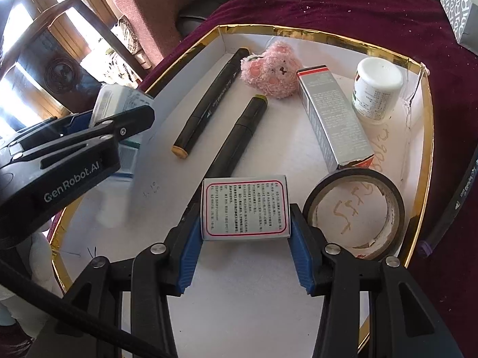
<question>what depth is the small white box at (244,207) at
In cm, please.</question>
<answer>10.3 centimeters</answer>
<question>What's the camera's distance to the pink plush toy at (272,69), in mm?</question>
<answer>158 millimeters</answer>
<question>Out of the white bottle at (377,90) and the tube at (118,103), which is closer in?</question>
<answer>the white bottle</answer>
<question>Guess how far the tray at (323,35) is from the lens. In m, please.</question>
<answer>0.156 meters</answer>
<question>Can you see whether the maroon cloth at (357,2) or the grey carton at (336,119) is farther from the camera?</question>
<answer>the maroon cloth</answer>
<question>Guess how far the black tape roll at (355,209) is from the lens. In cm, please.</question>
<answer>12.0 centimeters</answer>
